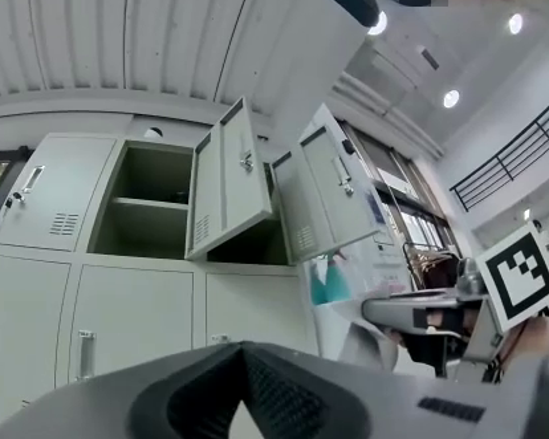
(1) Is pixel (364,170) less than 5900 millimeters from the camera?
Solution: Yes.
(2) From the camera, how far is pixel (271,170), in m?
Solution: Around 0.787 meters.
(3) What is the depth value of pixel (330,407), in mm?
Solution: Around 45 millimeters.
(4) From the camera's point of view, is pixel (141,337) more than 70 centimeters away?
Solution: No.
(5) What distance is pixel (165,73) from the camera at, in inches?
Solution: Around 49.2 inches.
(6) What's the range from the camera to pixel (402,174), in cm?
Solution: Around 460.6 centimeters.
